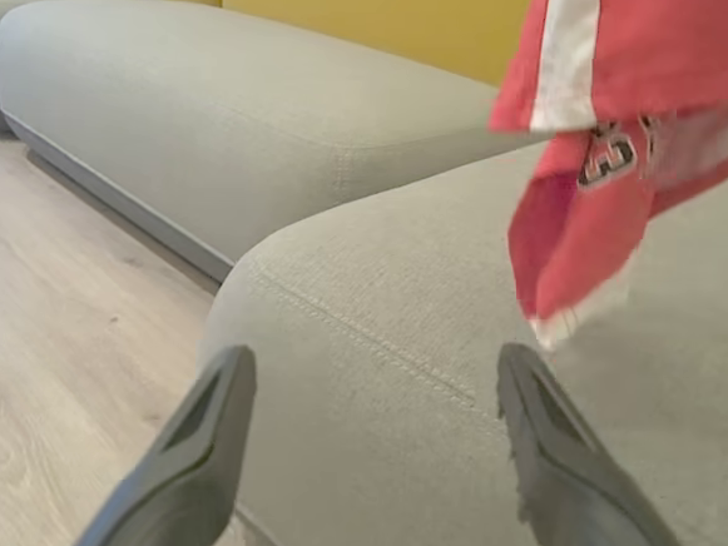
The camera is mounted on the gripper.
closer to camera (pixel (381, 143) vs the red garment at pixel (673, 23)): The red garment at pixel (673, 23).
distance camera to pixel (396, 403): 38.6 cm.
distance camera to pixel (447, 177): 63.7 cm.
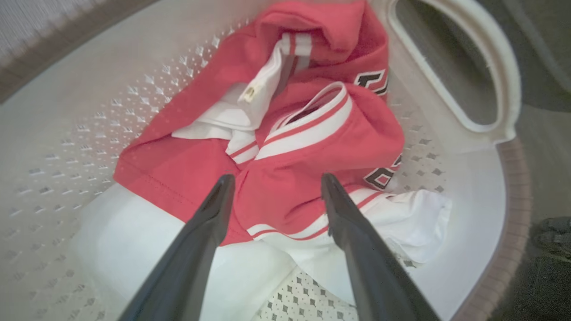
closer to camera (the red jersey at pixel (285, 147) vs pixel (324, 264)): The red jersey at pixel (285, 147).
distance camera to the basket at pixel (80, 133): 12.3 cm.
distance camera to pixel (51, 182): 12.5 cm.
